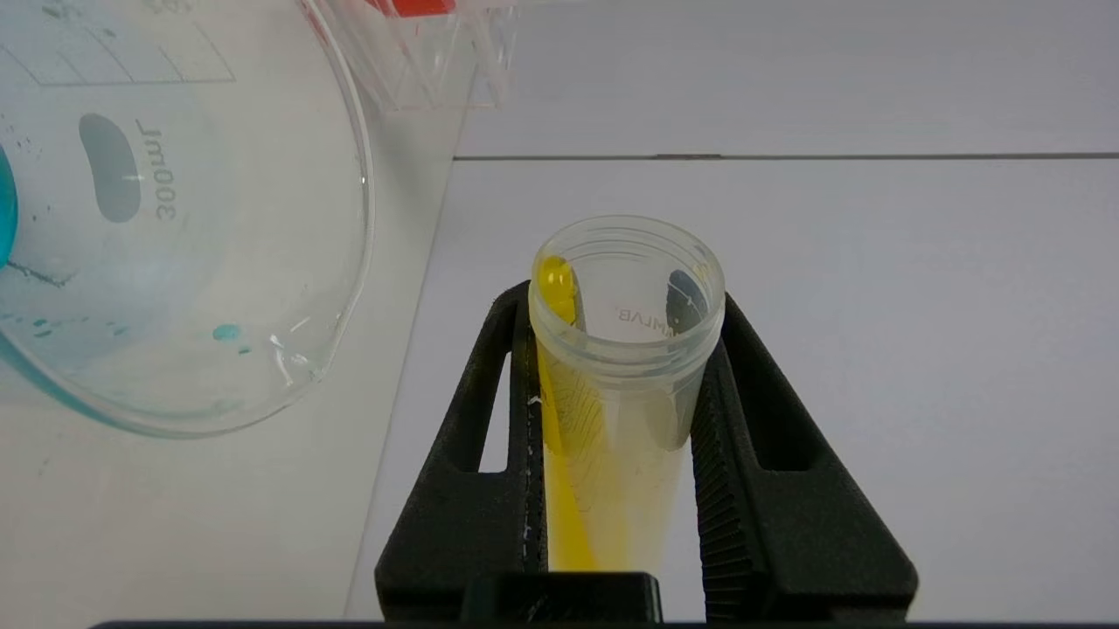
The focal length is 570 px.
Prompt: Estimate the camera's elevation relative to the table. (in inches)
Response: It's 6.8 inches up.

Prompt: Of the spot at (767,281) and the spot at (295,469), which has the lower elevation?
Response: The spot at (295,469) is lower.

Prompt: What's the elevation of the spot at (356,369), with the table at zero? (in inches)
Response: Its height is 0.0 inches.

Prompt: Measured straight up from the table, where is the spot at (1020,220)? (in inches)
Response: It's 14.5 inches up.

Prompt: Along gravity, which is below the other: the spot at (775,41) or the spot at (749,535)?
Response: The spot at (749,535) is lower.

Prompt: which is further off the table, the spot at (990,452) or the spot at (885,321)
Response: It's the spot at (990,452).

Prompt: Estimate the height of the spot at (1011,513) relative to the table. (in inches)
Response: Its height is 13.4 inches.

